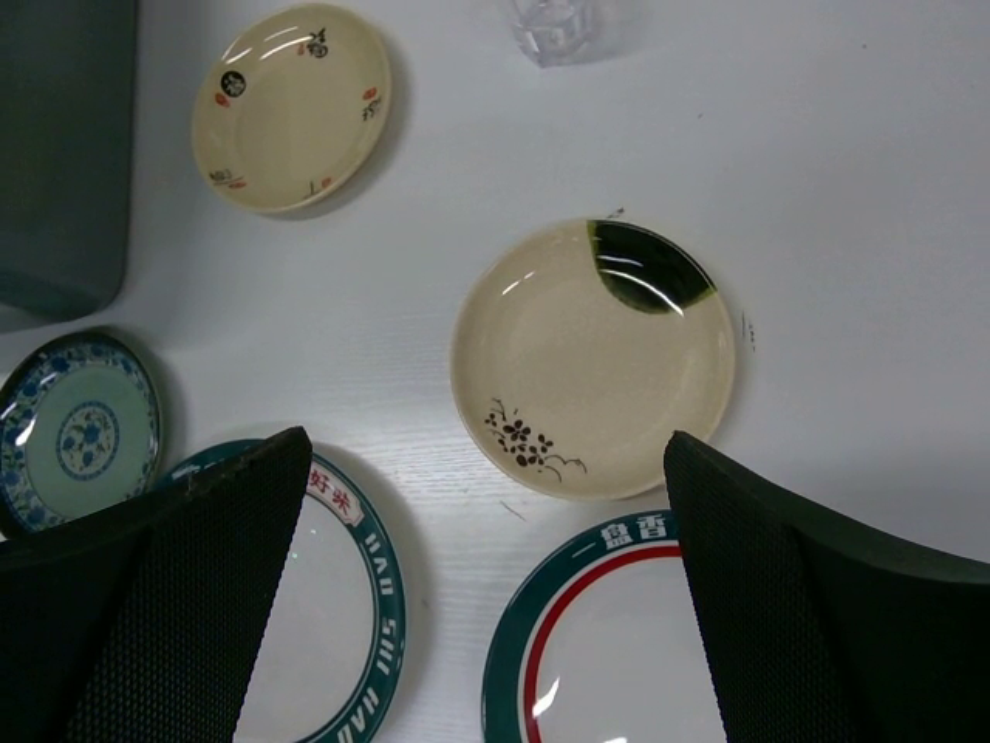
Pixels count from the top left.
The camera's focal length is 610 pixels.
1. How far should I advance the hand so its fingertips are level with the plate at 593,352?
141 millimeters
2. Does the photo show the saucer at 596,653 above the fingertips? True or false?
false
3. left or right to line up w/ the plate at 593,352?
right
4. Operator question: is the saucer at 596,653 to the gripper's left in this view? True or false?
false
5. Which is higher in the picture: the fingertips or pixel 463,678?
the fingertips
